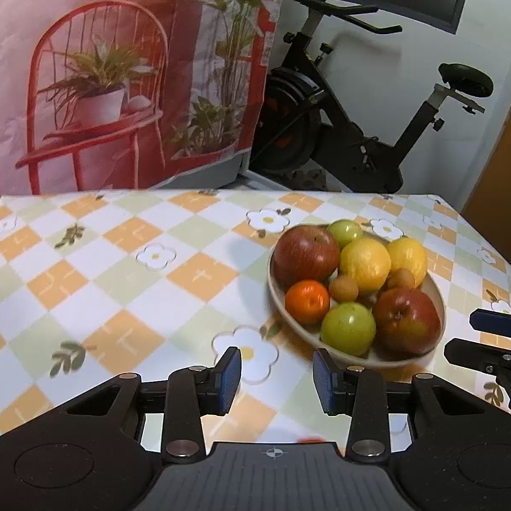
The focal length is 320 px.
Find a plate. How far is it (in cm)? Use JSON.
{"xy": [392, 360], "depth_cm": 27.0}
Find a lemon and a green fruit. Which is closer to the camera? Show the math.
Lemon: pixel (365, 259), depth ≈ 29.5 cm
Green fruit: pixel (348, 325), depth ≈ 24.8 cm
Compare the depths: 24.8 < 29.5
Closer to the camera: green fruit
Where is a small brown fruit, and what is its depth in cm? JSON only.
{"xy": [343, 289], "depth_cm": 27.1}
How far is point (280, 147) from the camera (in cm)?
132.1
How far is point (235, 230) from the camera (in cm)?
38.2
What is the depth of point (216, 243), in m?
0.36
